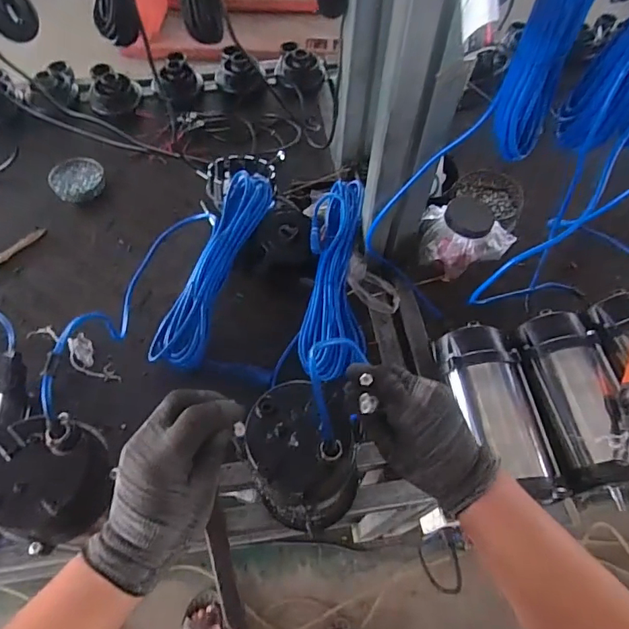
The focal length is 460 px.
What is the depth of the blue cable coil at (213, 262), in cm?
79.6
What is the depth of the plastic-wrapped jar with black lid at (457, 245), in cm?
85.0
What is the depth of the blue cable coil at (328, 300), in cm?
80.2
